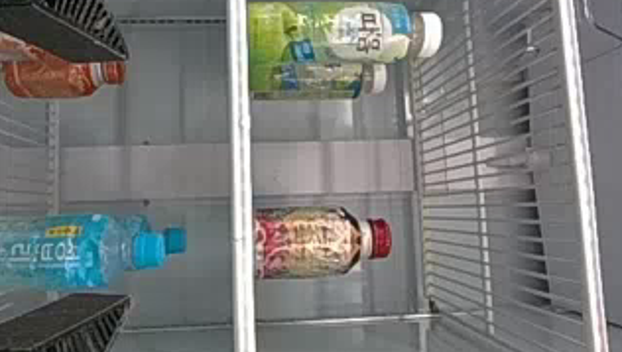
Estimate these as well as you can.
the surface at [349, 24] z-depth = 367 millimetres
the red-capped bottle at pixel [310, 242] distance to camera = 379 millimetres
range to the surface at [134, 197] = 632 millimetres
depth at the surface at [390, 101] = 726 millimetres
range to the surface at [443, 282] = 677 millimetres
